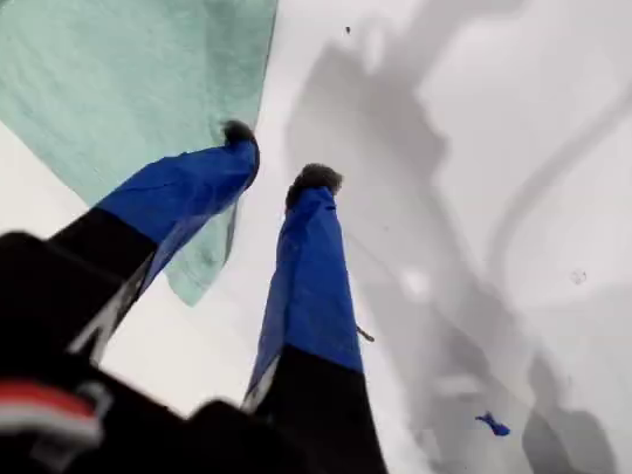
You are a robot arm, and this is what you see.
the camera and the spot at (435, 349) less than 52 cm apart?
Yes
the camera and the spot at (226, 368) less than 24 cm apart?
No
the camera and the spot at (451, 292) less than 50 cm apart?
Yes
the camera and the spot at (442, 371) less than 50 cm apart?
Yes
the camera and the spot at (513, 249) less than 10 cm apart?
No
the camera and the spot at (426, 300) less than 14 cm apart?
No
